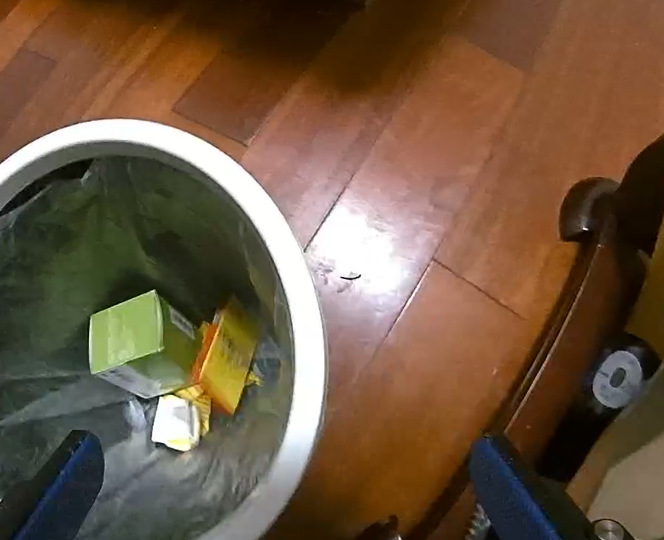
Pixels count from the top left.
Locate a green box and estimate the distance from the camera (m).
(130,334), 0.334 metres
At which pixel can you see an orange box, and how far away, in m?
(228,359), 0.402 metres
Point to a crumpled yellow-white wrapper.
(181,421)
